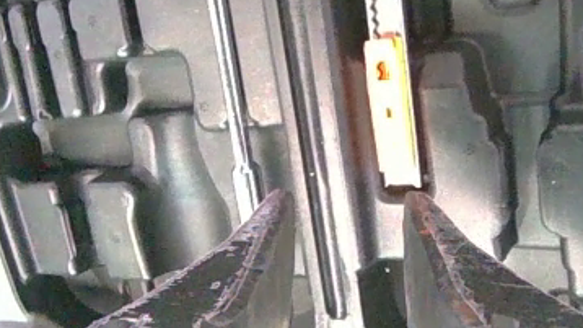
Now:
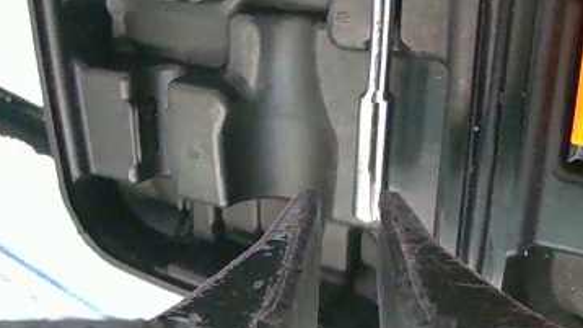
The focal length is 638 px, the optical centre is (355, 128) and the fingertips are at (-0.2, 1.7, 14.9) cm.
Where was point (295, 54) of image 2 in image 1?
[183, 143]
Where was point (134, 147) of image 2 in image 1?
[68, 244]
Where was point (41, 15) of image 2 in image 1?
out of view
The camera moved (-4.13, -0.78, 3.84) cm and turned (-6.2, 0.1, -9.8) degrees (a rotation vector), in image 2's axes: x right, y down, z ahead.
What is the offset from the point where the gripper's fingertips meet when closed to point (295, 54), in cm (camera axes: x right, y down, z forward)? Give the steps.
Same point in image 1: (183, 143)
Lens distortion: small
Without the rotation = (183, 143) rotated by (6.2, -0.1, 9.8) degrees = (187, 44)
Parallax in x = 187 − 295 = -108 px
Pixels from centre = 187 − 355 = -168 px
Depth = (focal length × move right − pixels from centre × move ahead) / parallax = (638 × (-4.13) − (-168) × 3.84) / (-108) = (-2634.94 − (-645.12)) / (-108) = -1989.82 / (-108) = 18.4 cm
Right of the camera = (x − centre x) × depth / focal length = (295 − 355) × 18.4 / 638 = -1.7 cm
Down from the camera = (y − centre y) × depth / focal length = (54 − 128) × 18.4 / 638 = -2.1 cm
Offset = (right, down, depth) − fingertips = (-1.7, -2.1, 18.4) − (-0.2, 1.7, 14.9) = (-1.5, -3.8, 3.5) cm
Between the fingers? no
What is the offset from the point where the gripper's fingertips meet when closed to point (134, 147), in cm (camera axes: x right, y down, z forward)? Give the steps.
Same point in image 1: (68, 244)
Lens distortion: small
Without the rotation = (68, 244) rotated by (6.2, -0.1, 9.8) degrees = (60, 124)
Parallax in x = 60 − 134 = -74 px
Pixels from centre = 60 − 355 = -295 px
Depth = (focal length × move right − pixels from centre × move ahead) / parallax = (638 × (-4.13) − (-295) × 3.84) / (-74) = (-2634.94 − (-1132.8)) / (-74) = -1502.14 / (-74) = 20.3 cm
Right of the camera = (x − centre x) × depth / focal length = (134 − 355) × 20.3 / 638 = -7.0 cm
Down from the camera = (y − centre y) × depth / focal length = (147 − 128) × 20.3 / 638 = 0.6 cm
Offset = (right, down, depth) − fingertips = (-7.0, 0.6, 20.3) − (-0.2, 1.7, 14.9) = (-6.8, -1.1, 5.4) cm
Between the fingers? no
